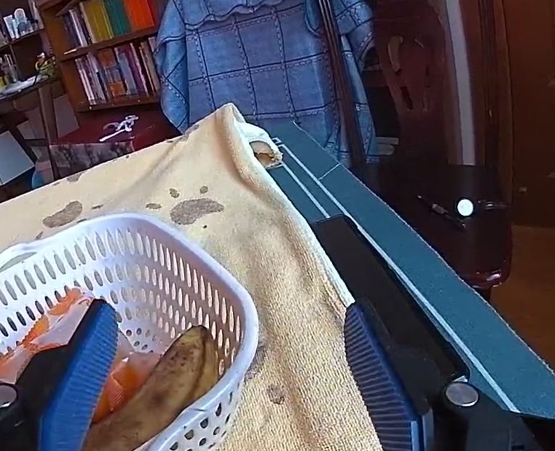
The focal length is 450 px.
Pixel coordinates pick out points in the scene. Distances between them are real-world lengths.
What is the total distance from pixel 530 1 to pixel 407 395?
129.8cm

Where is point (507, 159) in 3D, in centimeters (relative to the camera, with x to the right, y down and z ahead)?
(70.9, -18.7, 123.8)

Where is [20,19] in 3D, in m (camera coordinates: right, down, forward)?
(-1.378, -1.113, 1.954)

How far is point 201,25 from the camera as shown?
1120 mm

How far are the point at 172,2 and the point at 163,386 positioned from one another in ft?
3.979

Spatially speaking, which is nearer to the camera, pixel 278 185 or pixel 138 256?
pixel 138 256

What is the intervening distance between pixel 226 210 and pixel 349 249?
0.118 metres

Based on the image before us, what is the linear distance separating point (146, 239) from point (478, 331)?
0.193 meters

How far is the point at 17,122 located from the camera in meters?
2.714

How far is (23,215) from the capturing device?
1.395 ft

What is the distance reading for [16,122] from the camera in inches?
106.47

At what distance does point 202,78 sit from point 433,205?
2.398ft

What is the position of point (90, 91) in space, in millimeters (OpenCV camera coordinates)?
(-862, -621, 1893)

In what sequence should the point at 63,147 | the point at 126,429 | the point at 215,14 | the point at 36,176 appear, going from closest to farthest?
the point at 126,429, the point at 215,14, the point at 63,147, the point at 36,176

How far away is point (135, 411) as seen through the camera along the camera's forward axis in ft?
0.516

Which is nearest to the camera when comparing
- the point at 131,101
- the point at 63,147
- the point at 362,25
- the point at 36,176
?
the point at 362,25

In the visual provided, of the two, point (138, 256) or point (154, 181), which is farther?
point (154, 181)

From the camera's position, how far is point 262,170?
0.399 metres

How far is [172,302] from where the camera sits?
0.242 meters

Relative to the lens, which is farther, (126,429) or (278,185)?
(278,185)

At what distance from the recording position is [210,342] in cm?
19.8

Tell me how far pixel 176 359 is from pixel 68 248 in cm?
11.3

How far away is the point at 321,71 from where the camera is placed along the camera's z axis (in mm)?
1024
